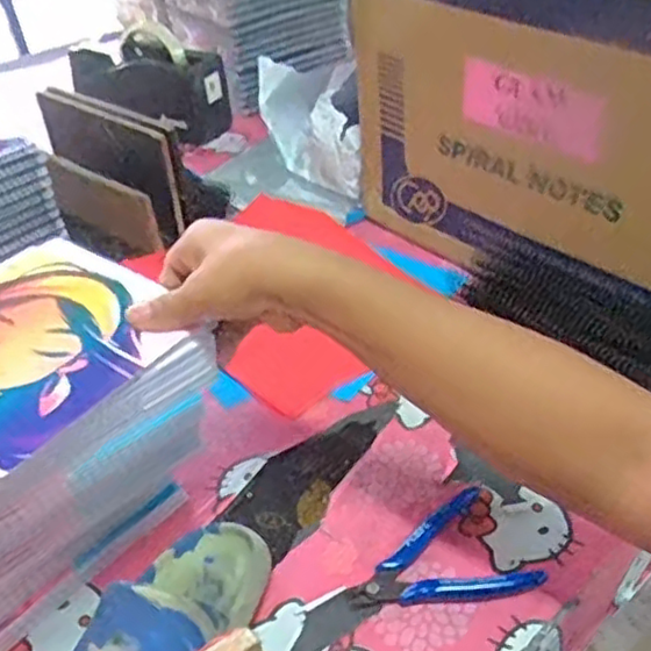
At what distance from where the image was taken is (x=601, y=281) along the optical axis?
0.623 meters

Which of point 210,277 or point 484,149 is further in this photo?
point 484,149

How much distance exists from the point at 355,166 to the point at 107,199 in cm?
25.7

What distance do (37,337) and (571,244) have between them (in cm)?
44.5

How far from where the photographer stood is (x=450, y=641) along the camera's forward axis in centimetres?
43.0

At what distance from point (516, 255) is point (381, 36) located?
23.2 centimetres

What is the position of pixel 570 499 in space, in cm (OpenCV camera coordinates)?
(13.0, 9.2, 38.2)

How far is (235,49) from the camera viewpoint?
105.7 cm

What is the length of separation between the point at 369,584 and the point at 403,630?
3.8 centimetres

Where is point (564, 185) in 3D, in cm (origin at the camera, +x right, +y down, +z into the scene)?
(19.6, -11.3, 62.0)

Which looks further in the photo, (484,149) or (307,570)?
(484,149)

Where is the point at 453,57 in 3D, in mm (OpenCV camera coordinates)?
(110, -223, 663)

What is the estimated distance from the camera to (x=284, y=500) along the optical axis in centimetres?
53.5

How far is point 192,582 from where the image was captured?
467 millimetres

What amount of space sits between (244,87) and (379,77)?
39.7cm

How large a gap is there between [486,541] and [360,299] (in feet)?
0.680

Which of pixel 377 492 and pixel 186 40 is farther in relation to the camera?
pixel 186 40

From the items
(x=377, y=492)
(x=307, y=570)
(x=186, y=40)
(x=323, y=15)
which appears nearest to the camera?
(x=307, y=570)

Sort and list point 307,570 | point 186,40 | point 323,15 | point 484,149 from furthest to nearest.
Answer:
point 186,40, point 323,15, point 484,149, point 307,570

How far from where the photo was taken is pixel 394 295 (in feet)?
1.289

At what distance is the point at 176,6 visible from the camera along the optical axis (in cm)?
112.9

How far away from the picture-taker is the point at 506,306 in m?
0.682

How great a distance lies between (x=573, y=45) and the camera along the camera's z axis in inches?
21.86
